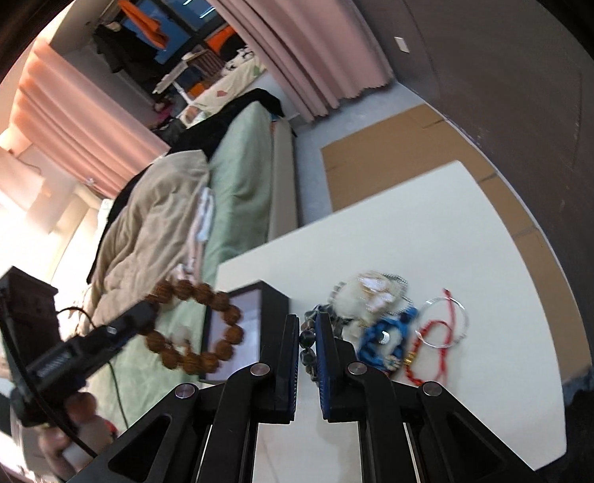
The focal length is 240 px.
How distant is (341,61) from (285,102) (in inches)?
18.79

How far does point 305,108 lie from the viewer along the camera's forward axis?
1449 millimetres

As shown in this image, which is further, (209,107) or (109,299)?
(209,107)

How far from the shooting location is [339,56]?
3.890ft

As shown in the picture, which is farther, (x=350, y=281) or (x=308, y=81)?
(x=308, y=81)

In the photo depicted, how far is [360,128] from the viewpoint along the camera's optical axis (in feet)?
4.13

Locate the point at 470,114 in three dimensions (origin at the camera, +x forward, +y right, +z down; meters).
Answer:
(0.661, 0.649, -0.501)

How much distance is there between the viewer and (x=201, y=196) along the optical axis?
66.6 cm

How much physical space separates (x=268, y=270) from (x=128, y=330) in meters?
0.24

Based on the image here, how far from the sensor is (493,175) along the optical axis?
0.65m

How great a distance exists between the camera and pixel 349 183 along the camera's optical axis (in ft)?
3.46

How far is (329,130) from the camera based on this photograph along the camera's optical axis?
142.3 cm

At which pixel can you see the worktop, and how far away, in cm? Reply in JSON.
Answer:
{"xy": [440, 232], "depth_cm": 23.8}

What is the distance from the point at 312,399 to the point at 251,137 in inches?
35.66

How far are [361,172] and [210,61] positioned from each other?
1.94 meters

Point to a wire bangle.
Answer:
(448, 324)

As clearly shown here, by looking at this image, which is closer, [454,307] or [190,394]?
[190,394]

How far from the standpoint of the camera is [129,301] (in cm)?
50.8

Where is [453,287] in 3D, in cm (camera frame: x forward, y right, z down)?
(20.0, 15.2, 4.3)
